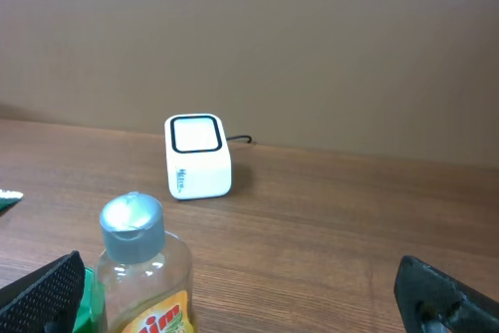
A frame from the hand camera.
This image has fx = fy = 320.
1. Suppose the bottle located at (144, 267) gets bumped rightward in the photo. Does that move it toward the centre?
yes
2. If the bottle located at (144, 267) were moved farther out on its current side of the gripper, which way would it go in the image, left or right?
left
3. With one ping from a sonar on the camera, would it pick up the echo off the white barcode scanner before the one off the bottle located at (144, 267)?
no
